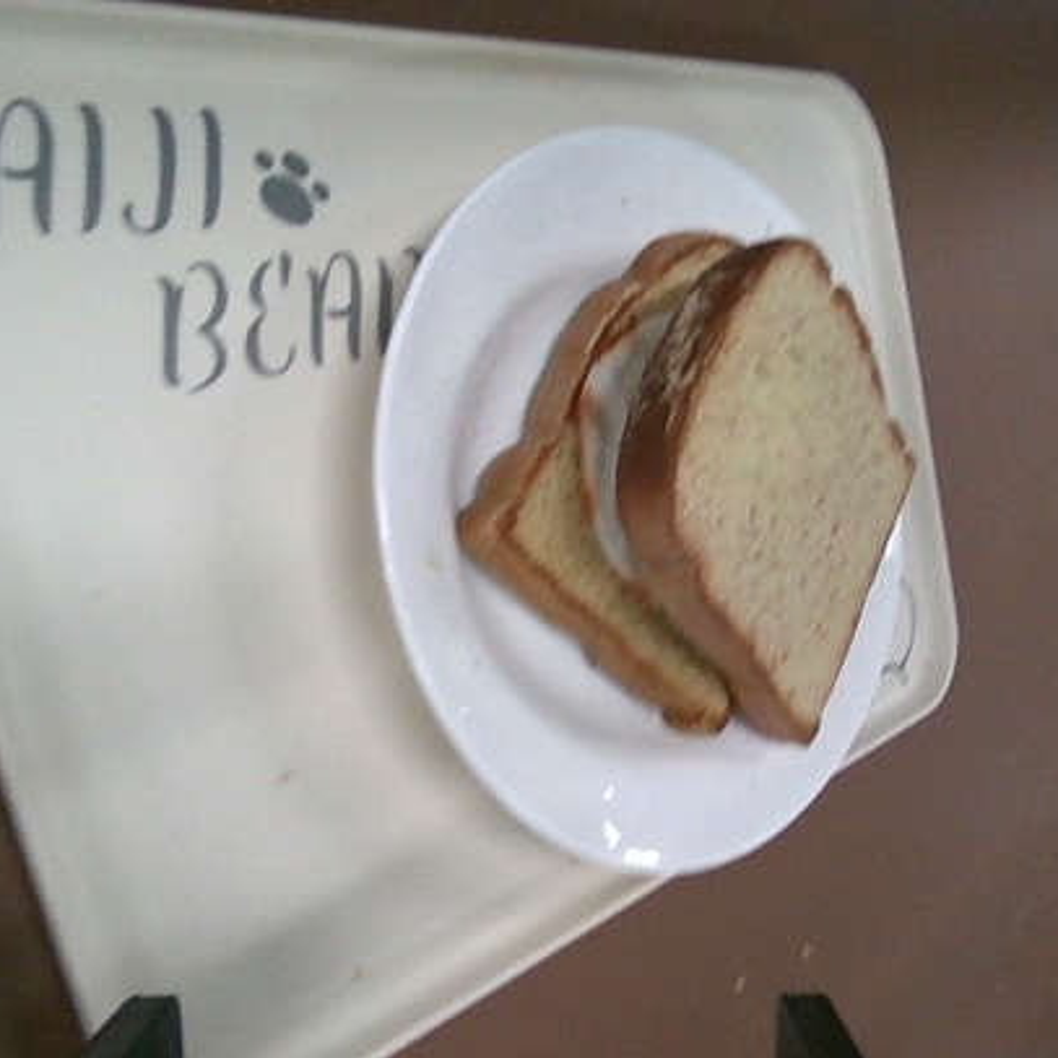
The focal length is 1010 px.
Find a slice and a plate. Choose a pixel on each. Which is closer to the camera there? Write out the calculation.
Slice: at (765, 461), depth ~ 27.5 cm
Plate: at (580, 760), depth ~ 30.6 cm
Depths: 27.5 < 30.6
Answer: slice
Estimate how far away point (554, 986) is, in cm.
32.2
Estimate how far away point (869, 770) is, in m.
0.432
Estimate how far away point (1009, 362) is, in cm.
51.1
